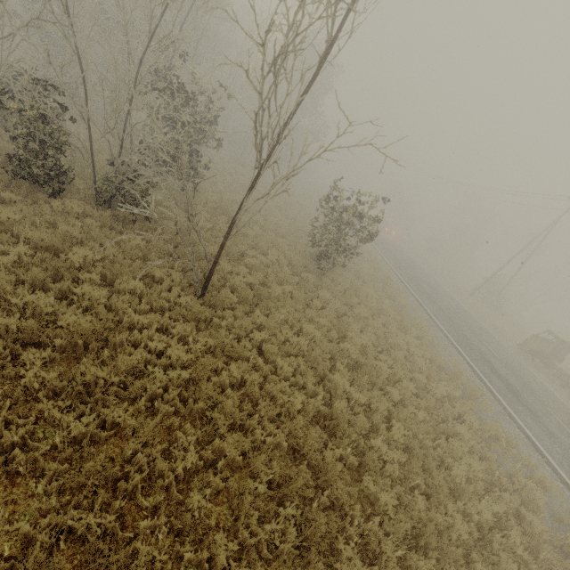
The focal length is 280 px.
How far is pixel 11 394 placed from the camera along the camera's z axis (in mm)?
4605

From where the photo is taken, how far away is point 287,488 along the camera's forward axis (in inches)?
207

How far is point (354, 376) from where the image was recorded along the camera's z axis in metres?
9.46

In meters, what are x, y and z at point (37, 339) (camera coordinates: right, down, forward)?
(-4.73, 1.05, 5.45)

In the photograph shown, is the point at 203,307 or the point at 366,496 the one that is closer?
the point at 366,496

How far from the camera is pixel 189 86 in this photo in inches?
763

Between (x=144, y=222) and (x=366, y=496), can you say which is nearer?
(x=366, y=496)

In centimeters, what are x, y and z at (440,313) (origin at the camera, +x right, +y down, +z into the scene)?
(1055, 196, 1934)

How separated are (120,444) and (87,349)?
2225 mm

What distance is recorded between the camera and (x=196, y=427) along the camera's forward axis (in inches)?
223

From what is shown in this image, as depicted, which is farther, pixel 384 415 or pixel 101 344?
pixel 384 415

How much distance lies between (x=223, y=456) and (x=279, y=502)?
4.33 feet

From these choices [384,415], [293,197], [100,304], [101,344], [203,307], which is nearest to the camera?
[101,344]

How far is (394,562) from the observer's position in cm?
534

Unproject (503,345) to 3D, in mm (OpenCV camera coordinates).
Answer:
(15751, 4331, 20531)

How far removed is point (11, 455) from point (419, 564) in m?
6.99

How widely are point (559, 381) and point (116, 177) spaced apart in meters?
27.4

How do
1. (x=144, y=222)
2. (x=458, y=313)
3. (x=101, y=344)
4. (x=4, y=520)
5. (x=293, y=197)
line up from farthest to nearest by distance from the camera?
(x=293, y=197), (x=458, y=313), (x=144, y=222), (x=101, y=344), (x=4, y=520)

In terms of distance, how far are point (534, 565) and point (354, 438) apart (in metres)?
4.73

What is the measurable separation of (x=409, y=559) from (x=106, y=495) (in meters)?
5.49

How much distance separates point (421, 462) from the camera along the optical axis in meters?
7.32

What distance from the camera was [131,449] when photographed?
4.56 m
